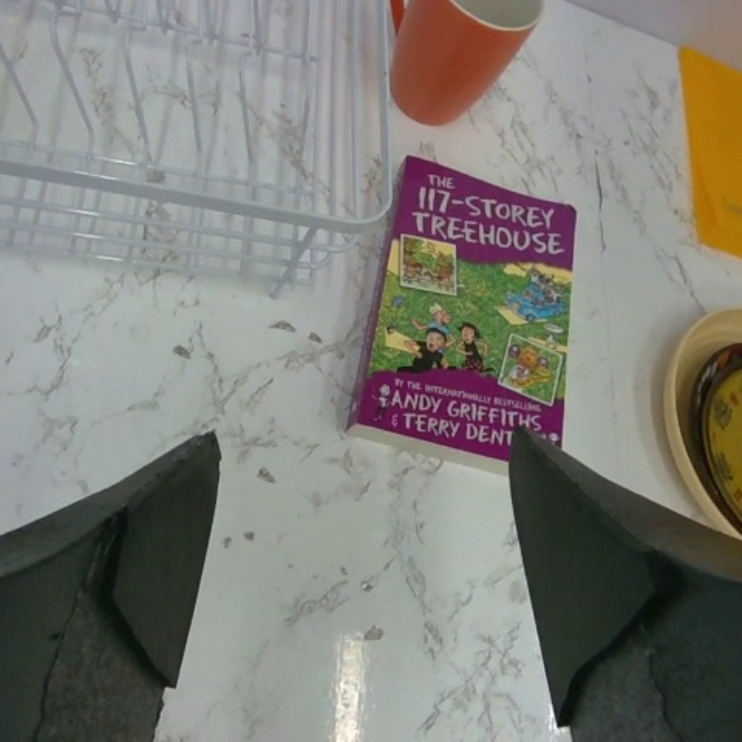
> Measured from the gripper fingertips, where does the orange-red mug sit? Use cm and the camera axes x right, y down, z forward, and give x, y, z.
[6.1, -22.3, 23.8]
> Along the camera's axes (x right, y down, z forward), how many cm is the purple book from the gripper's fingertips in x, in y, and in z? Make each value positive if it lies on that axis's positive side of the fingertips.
[7.0, -5.9, 23.7]
